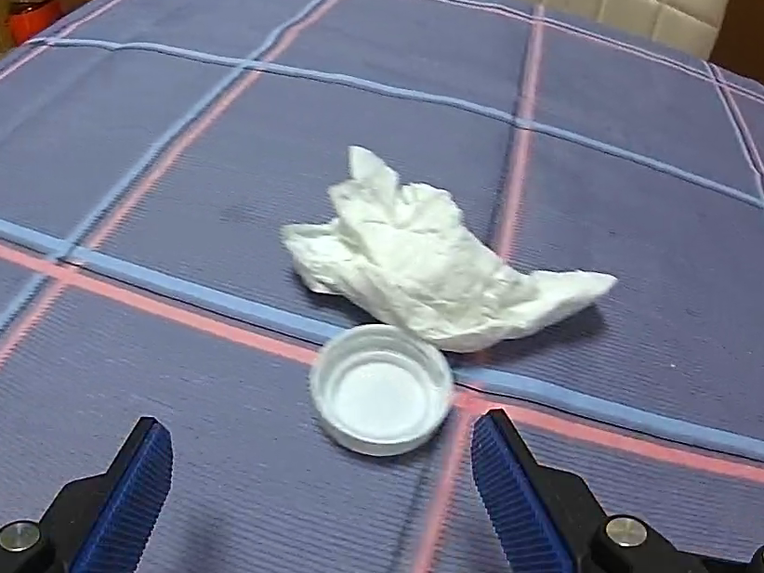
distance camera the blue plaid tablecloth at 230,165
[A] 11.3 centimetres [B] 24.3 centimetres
[B]
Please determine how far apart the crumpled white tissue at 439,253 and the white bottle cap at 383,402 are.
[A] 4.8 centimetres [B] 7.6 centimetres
[A]
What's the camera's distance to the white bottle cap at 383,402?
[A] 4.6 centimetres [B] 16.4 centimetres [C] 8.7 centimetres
[B]
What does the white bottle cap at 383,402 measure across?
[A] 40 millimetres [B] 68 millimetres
[A]
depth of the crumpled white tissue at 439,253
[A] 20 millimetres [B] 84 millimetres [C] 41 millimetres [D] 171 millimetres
[D]
